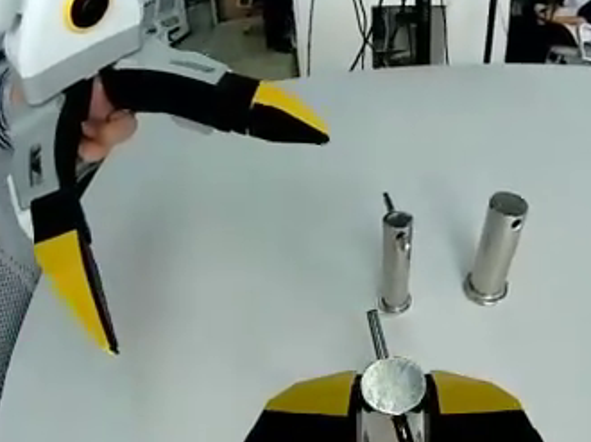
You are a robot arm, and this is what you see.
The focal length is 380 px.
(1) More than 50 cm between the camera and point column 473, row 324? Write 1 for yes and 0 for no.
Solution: 0
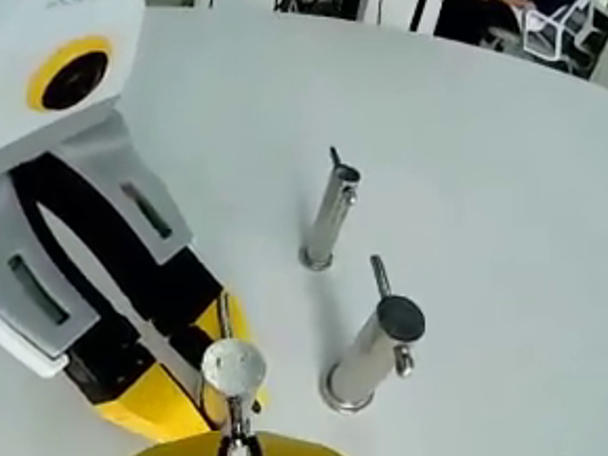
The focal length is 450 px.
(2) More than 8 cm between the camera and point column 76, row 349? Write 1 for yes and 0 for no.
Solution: 1
